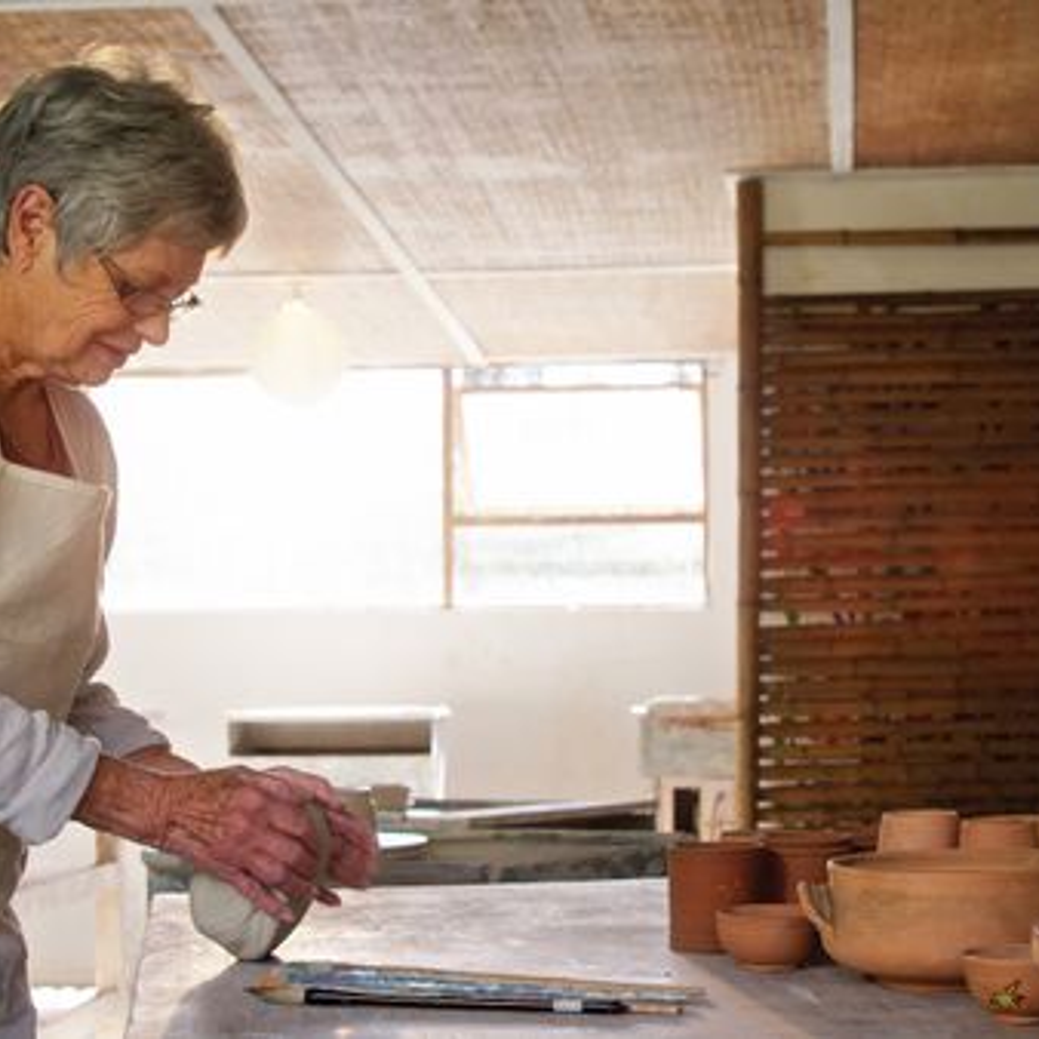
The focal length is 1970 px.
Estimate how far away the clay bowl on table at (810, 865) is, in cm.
219.9
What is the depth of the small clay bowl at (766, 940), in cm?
199.9
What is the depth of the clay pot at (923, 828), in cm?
214.1
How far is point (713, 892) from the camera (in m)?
2.150
